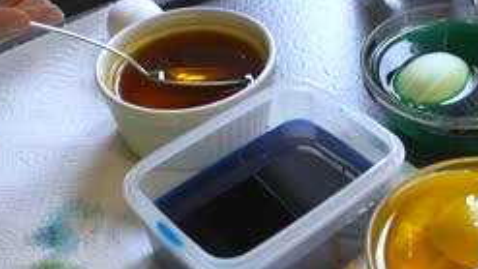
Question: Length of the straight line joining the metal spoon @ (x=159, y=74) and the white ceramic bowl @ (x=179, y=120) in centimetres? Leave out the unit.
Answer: 5.1

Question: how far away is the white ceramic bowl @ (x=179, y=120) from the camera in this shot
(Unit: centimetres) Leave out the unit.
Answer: 71.5

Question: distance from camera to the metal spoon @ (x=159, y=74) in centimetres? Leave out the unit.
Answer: 75.7

